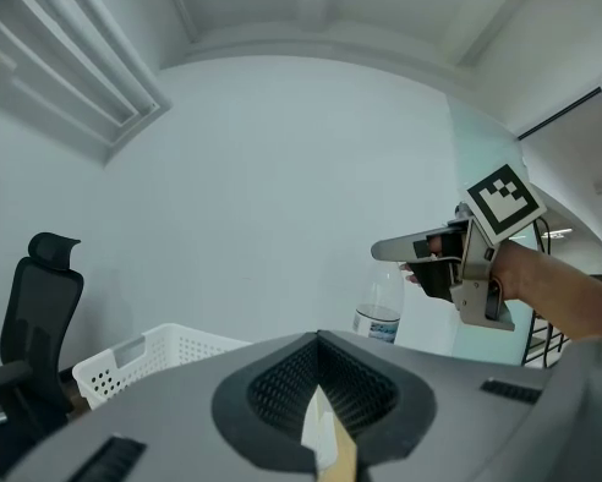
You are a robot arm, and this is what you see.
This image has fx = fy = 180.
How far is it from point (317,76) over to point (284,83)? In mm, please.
233 millimeters
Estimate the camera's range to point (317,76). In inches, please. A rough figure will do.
I'd say 39 inches.
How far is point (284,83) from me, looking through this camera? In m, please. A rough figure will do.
0.98 meters, roughly.
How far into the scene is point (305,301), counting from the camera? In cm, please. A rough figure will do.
I'd say 85 centimeters.
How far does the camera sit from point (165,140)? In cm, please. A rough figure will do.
94 centimeters.
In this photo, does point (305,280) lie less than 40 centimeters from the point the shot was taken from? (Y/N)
N
